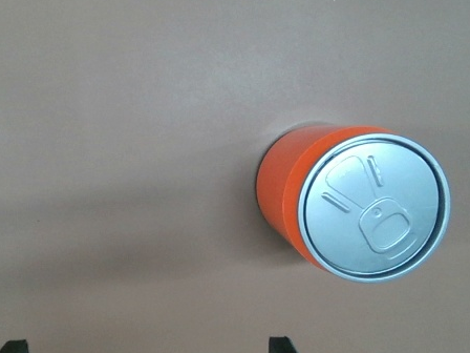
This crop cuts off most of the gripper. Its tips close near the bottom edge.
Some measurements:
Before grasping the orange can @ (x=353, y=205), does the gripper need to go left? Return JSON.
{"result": false}

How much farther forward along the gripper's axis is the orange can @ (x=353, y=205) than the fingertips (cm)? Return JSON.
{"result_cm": 27.6}

